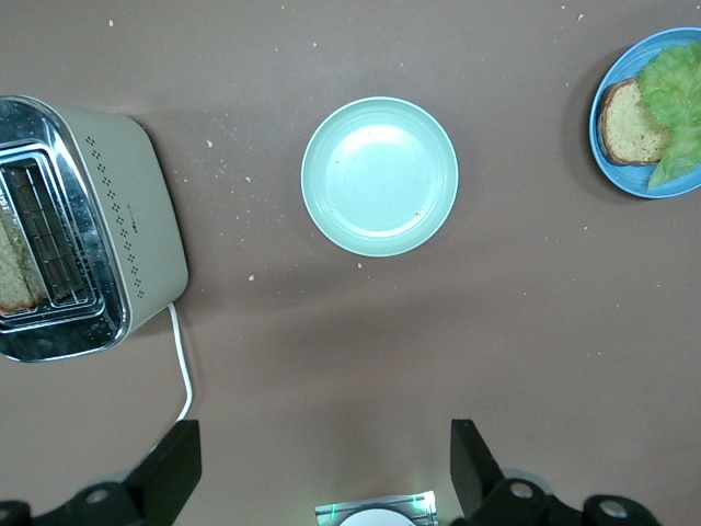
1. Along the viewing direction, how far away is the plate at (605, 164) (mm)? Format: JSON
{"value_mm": 547}
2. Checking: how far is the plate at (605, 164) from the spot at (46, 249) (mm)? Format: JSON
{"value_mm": 646}
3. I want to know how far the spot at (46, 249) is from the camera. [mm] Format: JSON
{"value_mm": 399}
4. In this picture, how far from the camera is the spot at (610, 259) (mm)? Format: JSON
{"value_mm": 585}
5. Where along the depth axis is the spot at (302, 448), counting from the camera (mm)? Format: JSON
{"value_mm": 659}
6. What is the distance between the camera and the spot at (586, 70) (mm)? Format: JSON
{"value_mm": 527}
